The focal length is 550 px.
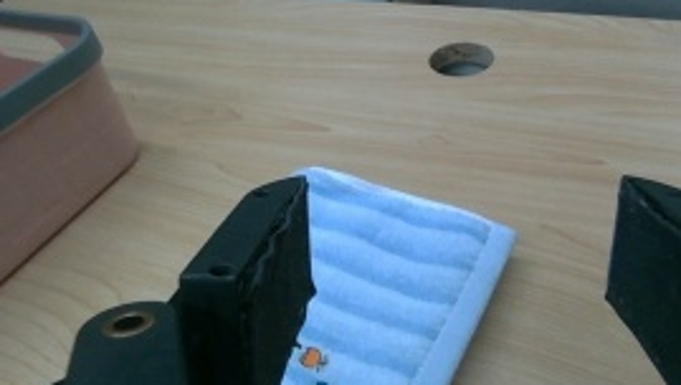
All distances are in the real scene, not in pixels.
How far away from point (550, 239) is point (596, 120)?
0.106 meters

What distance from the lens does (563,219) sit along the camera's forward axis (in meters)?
0.276

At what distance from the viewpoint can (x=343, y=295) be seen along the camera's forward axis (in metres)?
0.249

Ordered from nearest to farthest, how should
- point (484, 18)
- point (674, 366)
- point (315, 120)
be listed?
1. point (674, 366)
2. point (315, 120)
3. point (484, 18)

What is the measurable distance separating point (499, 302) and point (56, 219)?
0.842ft

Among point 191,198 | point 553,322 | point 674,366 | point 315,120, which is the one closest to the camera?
point 674,366

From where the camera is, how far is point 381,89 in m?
0.397

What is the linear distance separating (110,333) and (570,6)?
176.6 cm

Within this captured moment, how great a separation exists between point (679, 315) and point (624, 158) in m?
0.256

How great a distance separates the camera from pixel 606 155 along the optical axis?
0.303 meters

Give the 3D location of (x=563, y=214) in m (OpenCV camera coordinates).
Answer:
(0.118, 0.011, 0.278)

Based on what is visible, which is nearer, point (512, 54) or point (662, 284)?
point (662, 284)

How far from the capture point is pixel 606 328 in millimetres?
227

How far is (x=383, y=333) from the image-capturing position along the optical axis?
23.1cm

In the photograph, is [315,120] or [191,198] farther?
[315,120]

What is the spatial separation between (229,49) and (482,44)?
0.216 meters

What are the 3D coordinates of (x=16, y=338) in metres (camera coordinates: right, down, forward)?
(-0.158, 0.072, 0.295)

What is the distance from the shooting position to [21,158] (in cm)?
31.3

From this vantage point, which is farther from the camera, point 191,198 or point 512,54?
point 512,54

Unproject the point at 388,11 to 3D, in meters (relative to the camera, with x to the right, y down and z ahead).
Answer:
(0.044, -0.162, 0.488)

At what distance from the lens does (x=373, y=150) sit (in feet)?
1.138

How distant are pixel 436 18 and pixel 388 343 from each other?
0.322 m

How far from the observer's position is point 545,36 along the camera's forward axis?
0.410 metres
